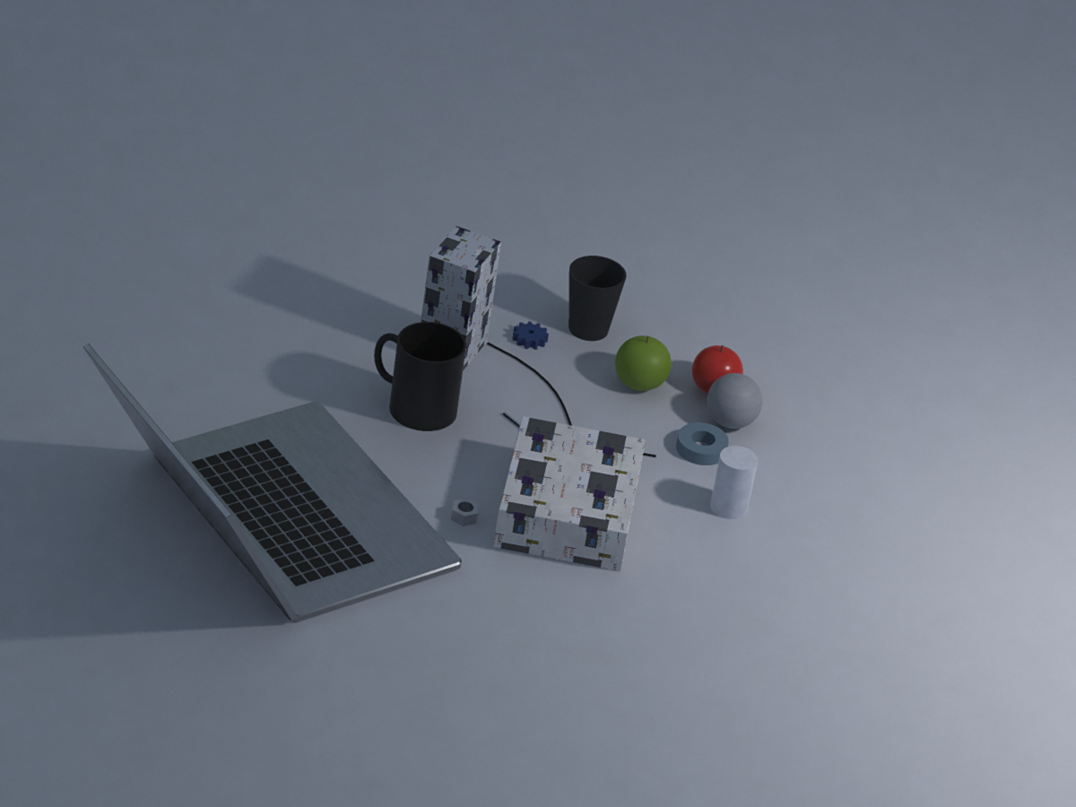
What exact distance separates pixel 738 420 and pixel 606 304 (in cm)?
25.8

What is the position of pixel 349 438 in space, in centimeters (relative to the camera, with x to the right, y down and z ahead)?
(-24.2, 4.4, 408.6)

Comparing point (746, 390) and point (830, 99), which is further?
point (830, 99)

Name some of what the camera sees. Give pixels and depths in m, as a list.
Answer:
- nut [464, 512]: 3.987 m
- mug [424, 375]: 4.083 m

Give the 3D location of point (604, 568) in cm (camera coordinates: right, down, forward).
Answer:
(8.3, 20.4, 396.0)

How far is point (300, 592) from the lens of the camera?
12.584 feet

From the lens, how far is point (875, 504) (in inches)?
162.68

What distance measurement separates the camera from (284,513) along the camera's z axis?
12.959 feet

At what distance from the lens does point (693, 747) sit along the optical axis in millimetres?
3721

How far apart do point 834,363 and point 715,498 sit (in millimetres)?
396

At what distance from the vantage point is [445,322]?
13.818 feet

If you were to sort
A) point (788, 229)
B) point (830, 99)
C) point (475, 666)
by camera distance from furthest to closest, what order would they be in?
point (830, 99)
point (788, 229)
point (475, 666)

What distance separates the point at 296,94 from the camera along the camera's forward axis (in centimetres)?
474.9

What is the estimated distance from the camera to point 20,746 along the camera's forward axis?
3585mm

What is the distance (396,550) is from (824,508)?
577 mm

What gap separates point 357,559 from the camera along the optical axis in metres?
3.896

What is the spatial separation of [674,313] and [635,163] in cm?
37.6

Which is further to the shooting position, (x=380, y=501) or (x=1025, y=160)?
(x=1025, y=160)
